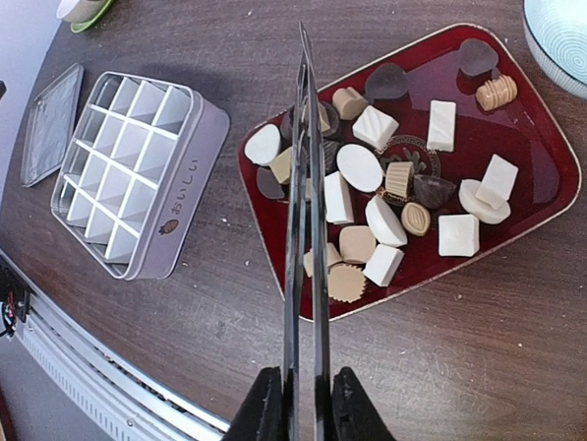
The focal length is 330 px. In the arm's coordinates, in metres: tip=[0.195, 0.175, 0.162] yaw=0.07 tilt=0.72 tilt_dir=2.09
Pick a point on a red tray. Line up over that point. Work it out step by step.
Red tray: pixel (520, 131)
Where the gripper would land: (381, 317)
Gap right in the image ≈ 0.120 m
Gap up in the image ≈ 0.129 m
Image right, in the arm's axes = (cos(yaw), sin(yaw)) = (cos(0.07), sin(0.07)) = (0.998, 0.070)
Image up, in the arm's axes = (-sin(yaw), cos(yaw)) = (-0.070, 0.998)
Move = gap right × image right + gap up × image up = 0.120 × (0.998, 0.070) + 0.129 × (-0.070, 0.998) = (0.111, 0.137) m
Goal = tip + move = (0.195, 0.175) + (0.111, 0.137) = (0.306, 0.312) m
Length of the move = √(0.111² + 0.137²) = 0.176 m
Lined up to begin with (within 0.02 m)? 0.176 ≥ 0.02, so no
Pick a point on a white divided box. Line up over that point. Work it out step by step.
White divided box: pixel (149, 138)
Where the gripper would land: (381, 317)
Gap right in the image ≈ -0.186 m
Gap up in the image ≈ 0.153 m
Image right, in the arm's axes = (cos(yaw), sin(yaw)) = (cos(0.07), sin(0.07)) = (0.998, 0.070)
Image up, in the arm's axes = (-sin(yaw), cos(yaw)) = (-0.070, 0.998)
Move = gap right × image right + gap up × image up = -0.186 × (0.998, 0.070) + 0.153 × (-0.070, 0.998) = (-0.196, 0.140) m
Goal = tip + move = (0.195, 0.175) + (-0.196, 0.140) = (-0.001, 0.315) m
Length of the move = √((-0.196)² + 0.140²) = 0.241 m
Lined up to begin with (within 0.02 m)? 0.241 ≥ 0.02, so no
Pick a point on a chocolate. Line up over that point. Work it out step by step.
Chocolate: pixel (387, 84)
Where the gripper would land: (381, 317)
Gap right in the image ≈ 0.021 m
Gap up in the image ≈ 0.172 m
Image right, in the arm's axes = (cos(yaw), sin(yaw)) = (cos(0.07), sin(0.07)) = (0.998, 0.070)
Image up, in the arm's axes = (-sin(yaw), cos(yaw)) = (-0.070, 0.998)
Move = gap right × image right + gap up × image up = 0.021 × (0.998, 0.070) + 0.172 × (-0.070, 0.998) = (0.009, 0.173) m
Goal = tip + move = (0.195, 0.175) + (0.009, 0.173) = (0.204, 0.348) m
Length of the move = √(0.009² + 0.173²) = 0.173 m
Lined up to begin with (within 0.02 m)? 0.173 ≥ 0.02, so no
